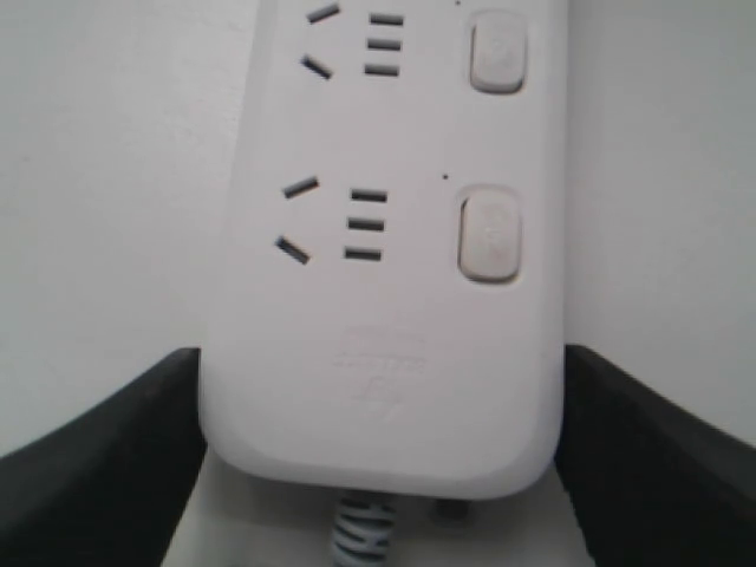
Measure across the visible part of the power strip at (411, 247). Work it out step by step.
Physical size ≈ 6.9 cm
Edge pixels: (222, 246), (561, 249)
Size in pixels = √((561 - 222)² + (249 - 246)²) = 339 px
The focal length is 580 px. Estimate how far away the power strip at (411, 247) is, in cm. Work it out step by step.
Distance = focal length × physical size / size in pixels = 580 × 6.9 / 339 = 11.8 cm
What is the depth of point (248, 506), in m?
0.131
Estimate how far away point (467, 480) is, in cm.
10.4
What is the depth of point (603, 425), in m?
0.086
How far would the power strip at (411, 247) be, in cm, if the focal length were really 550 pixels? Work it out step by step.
Distance = focal length × physical size / size in pixels = 550 × 6.9 / 339 = 11.2 cm
